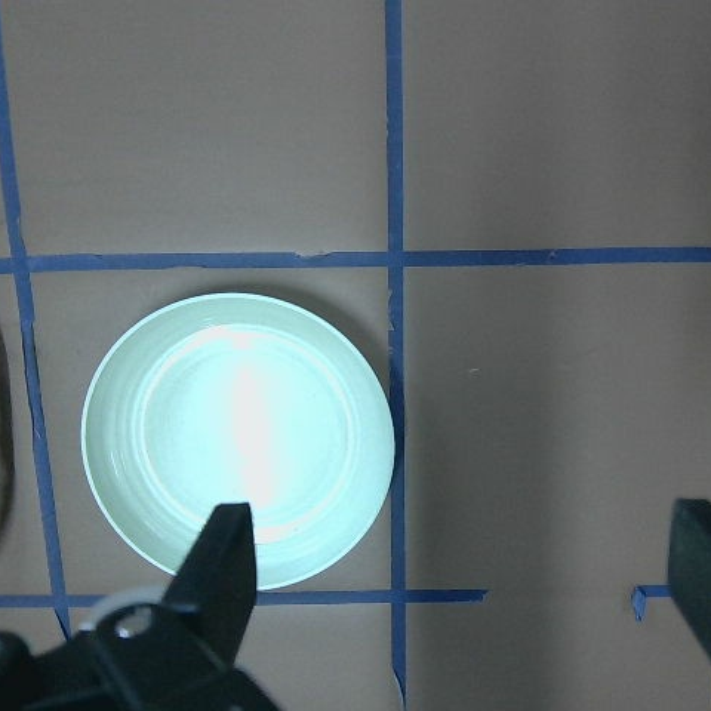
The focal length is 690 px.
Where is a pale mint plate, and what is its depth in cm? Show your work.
Location: (236, 437)
Edges: (83, 410), (392, 466)
Size in pixels = sqrt((392 - 83)^2 + (466 - 410)^2) = 314 px
True size ≈ 19.8 cm
Distance = focal length * true size / size in pixels = 690 * 19.8 / 314 = 43.5 cm
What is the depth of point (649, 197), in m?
0.437
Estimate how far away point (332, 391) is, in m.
0.449
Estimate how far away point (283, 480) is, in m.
0.463
